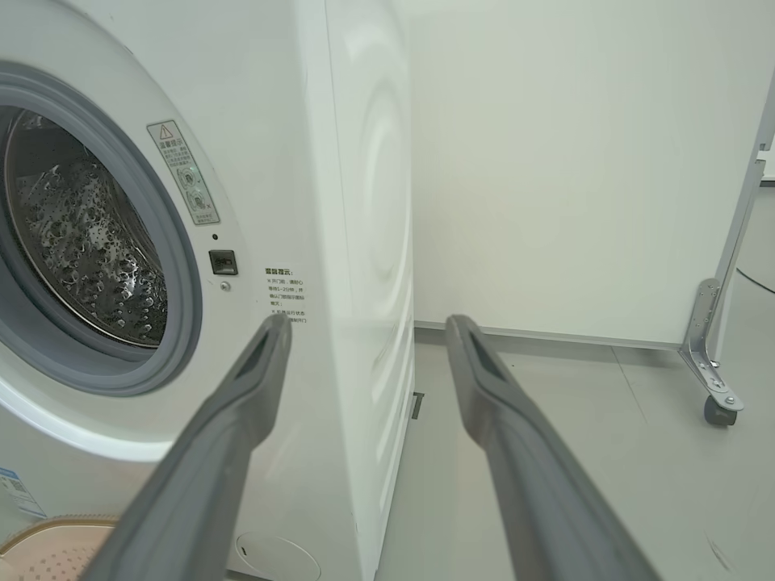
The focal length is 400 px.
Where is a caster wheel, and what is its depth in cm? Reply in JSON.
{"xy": [720, 416], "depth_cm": 67.3}
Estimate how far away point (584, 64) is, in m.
0.650
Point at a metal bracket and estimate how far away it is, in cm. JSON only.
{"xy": [710, 291], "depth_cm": 74.0}
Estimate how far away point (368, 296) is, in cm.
39.4
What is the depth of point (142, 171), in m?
0.291
